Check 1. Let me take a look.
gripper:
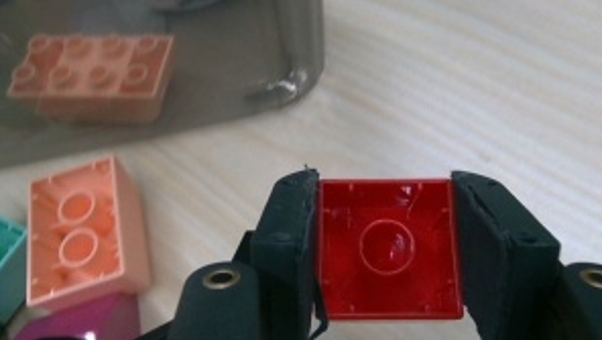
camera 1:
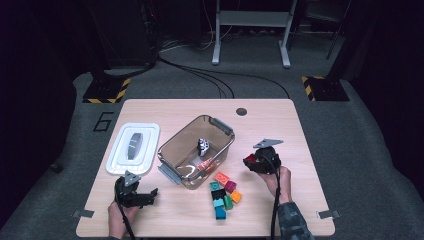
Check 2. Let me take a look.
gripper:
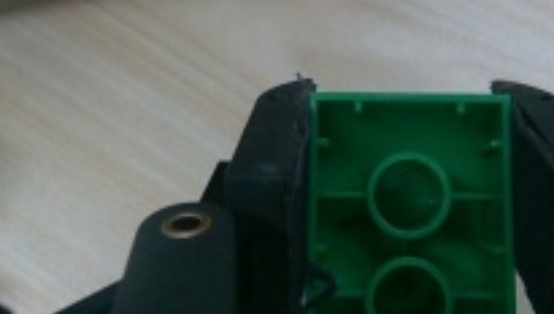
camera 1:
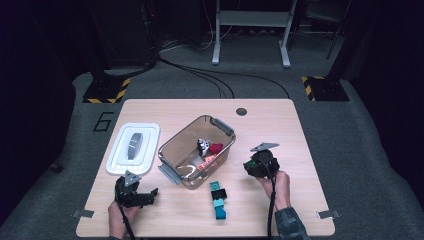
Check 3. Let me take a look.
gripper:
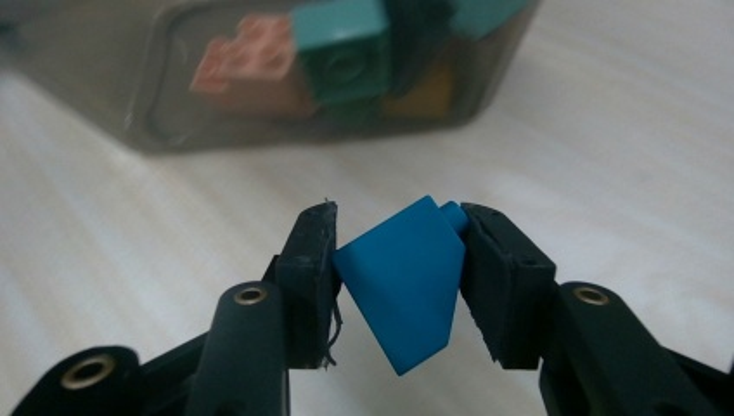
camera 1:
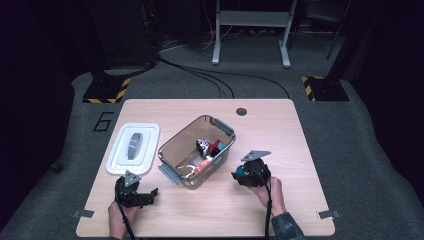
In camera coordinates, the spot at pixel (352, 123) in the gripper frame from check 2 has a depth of 0.088m.
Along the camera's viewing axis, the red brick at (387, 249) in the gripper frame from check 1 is 0.097m out.
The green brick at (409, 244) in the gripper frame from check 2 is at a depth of 0.085m.
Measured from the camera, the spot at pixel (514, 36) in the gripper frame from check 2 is 0.165m away.
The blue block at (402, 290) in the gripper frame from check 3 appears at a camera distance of 0.089m.
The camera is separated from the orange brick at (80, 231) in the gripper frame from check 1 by 0.161m.
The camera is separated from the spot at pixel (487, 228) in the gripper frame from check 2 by 0.083m.
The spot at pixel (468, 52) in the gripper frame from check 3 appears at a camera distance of 0.147m.
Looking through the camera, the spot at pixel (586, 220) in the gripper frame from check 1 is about 0.156m away.
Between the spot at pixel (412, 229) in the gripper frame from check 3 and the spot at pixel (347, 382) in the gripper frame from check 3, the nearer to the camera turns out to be the spot at pixel (412, 229) in the gripper frame from check 3.
